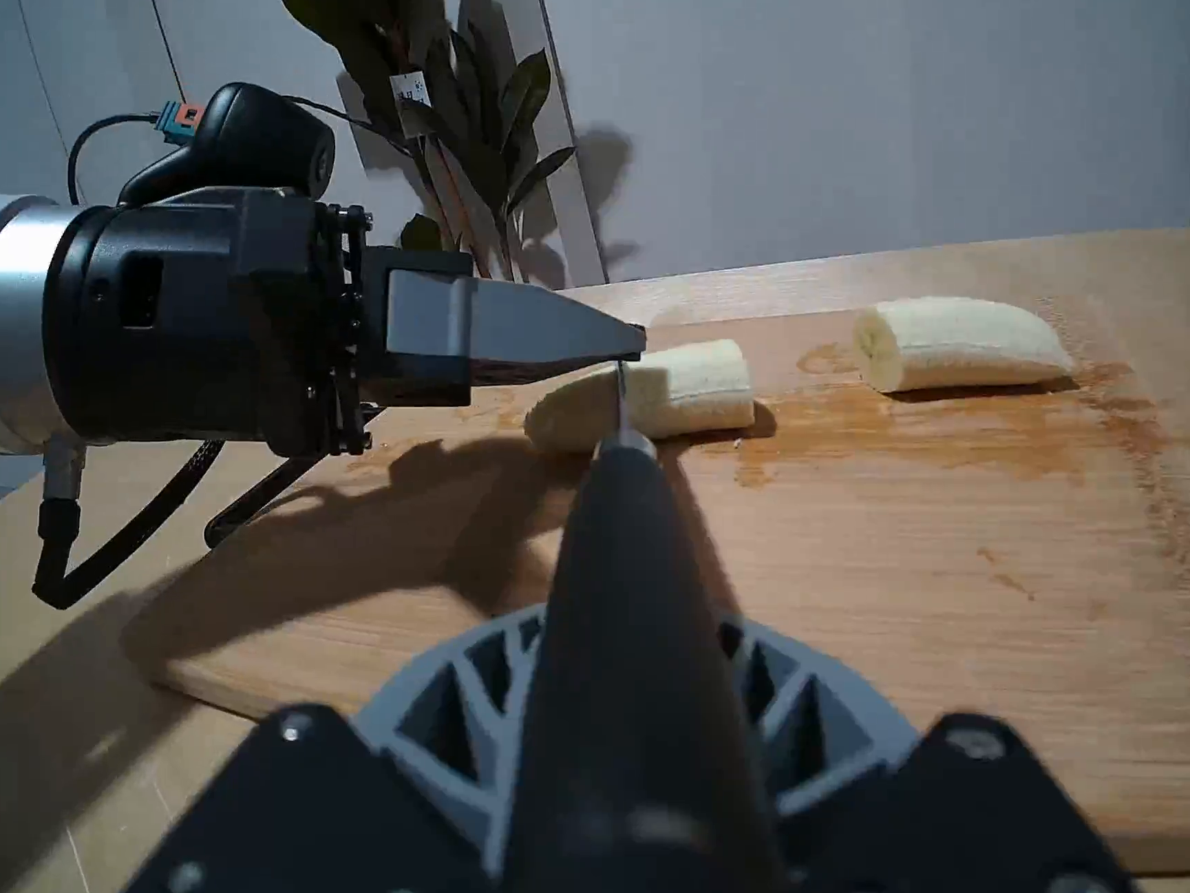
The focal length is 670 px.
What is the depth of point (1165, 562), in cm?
14.4
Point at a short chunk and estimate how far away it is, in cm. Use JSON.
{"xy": [695, 385], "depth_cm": 23.8}
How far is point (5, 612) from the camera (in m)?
0.28
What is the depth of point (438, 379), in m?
0.19
